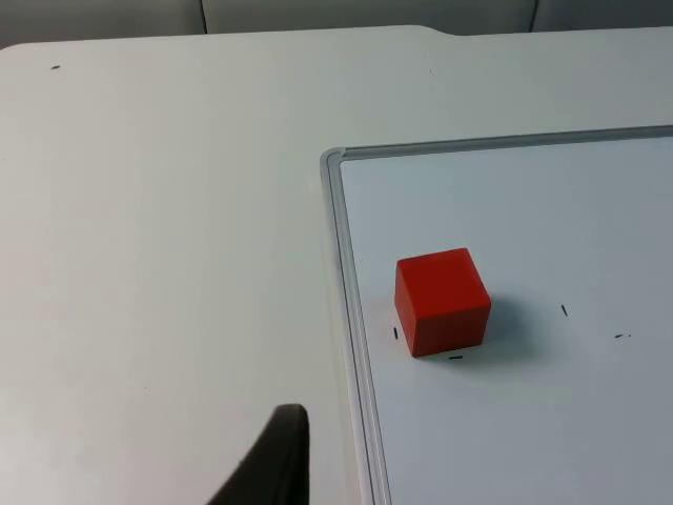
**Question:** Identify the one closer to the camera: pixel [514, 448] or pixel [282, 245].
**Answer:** pixel [514, 448]

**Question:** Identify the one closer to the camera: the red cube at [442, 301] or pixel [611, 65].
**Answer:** the red cube at [442, 301]

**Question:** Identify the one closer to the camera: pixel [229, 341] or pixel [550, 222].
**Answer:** pixel [229, 341]

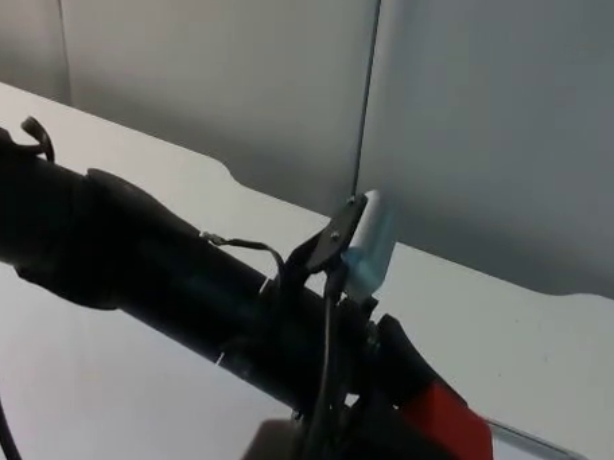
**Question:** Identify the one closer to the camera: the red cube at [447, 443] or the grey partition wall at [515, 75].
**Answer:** the red cube

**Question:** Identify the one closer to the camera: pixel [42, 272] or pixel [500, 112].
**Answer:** pixel [42, 272]

